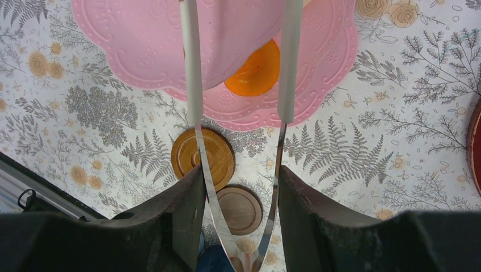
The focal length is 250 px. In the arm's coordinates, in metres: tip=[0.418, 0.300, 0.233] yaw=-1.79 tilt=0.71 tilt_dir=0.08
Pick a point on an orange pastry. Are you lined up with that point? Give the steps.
Orange pastry: pixel (254, 79)
Where the gripper would land, going straight down: (279, 123)
Error right in the picture ≈ -0.012 m
Error up in the picture ≈ 0.058 m
Picture right, in the arm's axes = (cos(yaw), sin(yaw)) = (cos(-1.79), sin(-1.79)) = (-0.217, -0.976)
Picture up, in the arm's axes = (-sin(yaw), cos(yaw)) = (0.976, -0.217)
Move = error right × picture right + error up × picture up = -0.012 × (-0.217, -0.976) + 0.058 × (0.976, -0.217) = (0.059, -0.001) m
Goal = tip + move = (0.418, 0.300) + (0.059, -0.001) = (0.477, 0.299) m
Distance to move = √(0.059² + (-0.001)²) = 0.059 m
Lined up (within 0.02 m)? 0.059 ≥ 0.02, so no
